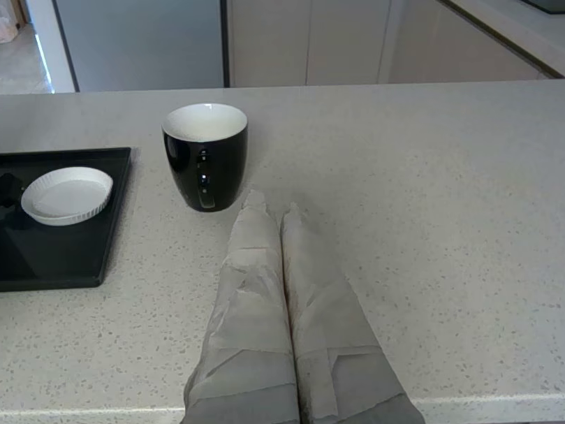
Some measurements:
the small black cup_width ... 8 cm
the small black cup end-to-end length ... 12 cm
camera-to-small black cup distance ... 50 cm
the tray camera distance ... 45 cm
